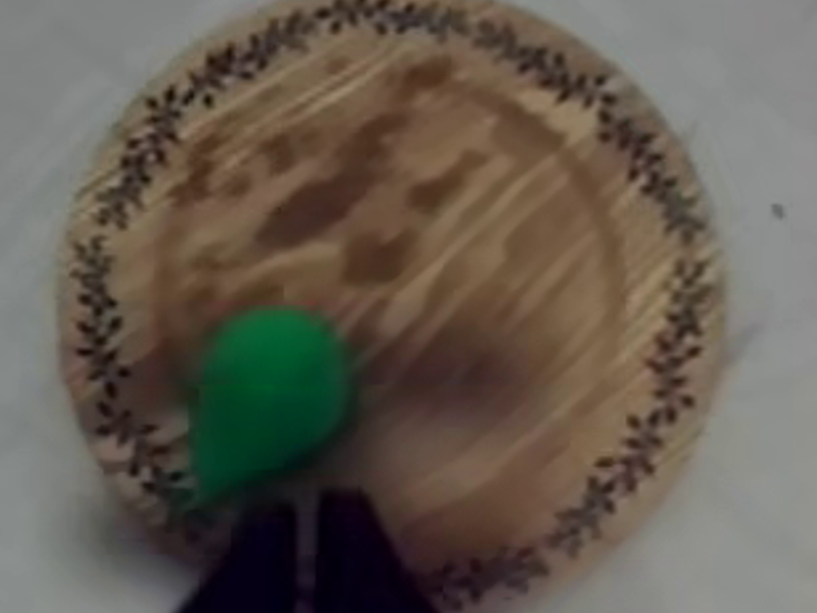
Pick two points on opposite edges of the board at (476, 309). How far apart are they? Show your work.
Actual span ≈ 30.7 cm
Opposite edges: (76, 205), (720, 374)
Span in pixels = √((720 - 76)² + (374 - 205)²) = 666 px
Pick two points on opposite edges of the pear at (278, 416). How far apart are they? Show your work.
Actual span ≈ 6.6 cm
Opposite edges: (187, 405), (345, 424)
Span in pixels = √((345 - 187)² + (424 - 405)²) = 159 px
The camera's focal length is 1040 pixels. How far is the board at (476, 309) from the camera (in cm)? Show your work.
Depth = focal length · actual span / span in pixels = 1040 · 30.7 / 666 = 47.9 cm
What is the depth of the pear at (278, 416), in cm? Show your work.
Depth = focal length · actual span / span in pixels = 1040 · 6.6 / 159 = 43.2 cm
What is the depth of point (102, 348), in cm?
46.2
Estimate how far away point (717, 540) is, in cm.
43.3
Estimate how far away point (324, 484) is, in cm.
44.5
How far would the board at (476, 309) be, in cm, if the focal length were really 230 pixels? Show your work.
Depth = focal length · actual span / span in pixels = 230 · 30.7 / 666 = 10.6 cm
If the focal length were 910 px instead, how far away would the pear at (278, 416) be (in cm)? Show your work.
Depth = focal length · actual span / span in pixels = 910 · 6.6 / 159 = 37.8 cm
